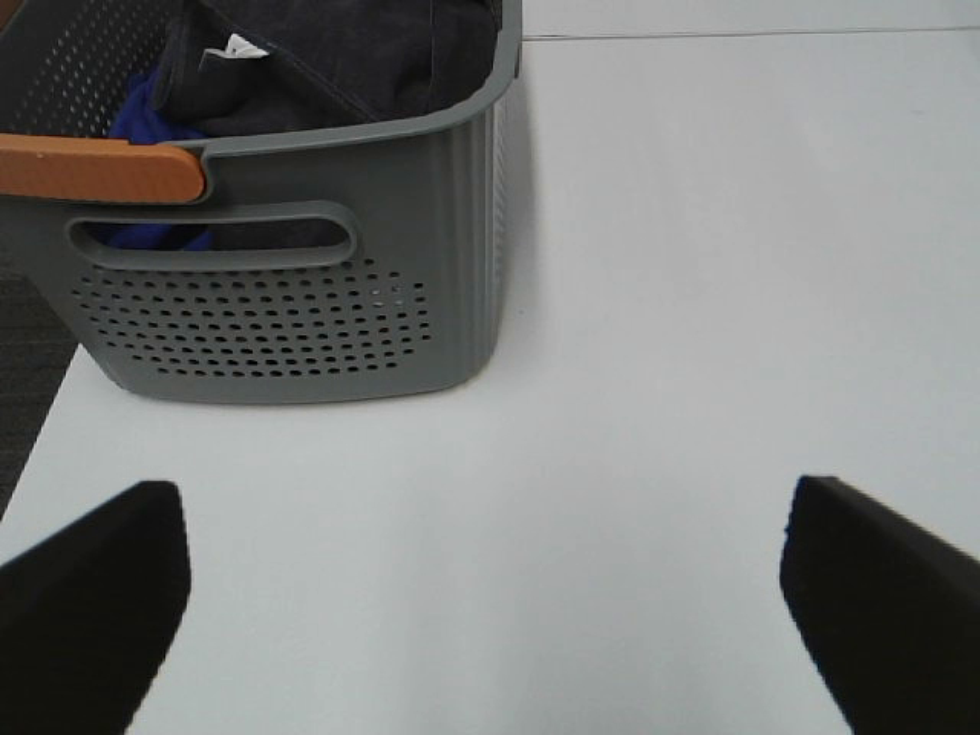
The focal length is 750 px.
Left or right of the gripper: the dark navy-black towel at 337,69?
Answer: Left.
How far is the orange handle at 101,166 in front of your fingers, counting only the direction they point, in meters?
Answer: 0.192 meters.
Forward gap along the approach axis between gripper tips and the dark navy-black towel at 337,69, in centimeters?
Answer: 36.5 centimeters.
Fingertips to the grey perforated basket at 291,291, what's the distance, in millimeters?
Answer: 256 millimeters.
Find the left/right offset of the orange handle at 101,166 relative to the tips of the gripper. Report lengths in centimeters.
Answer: Left: 14.2 centimeters.
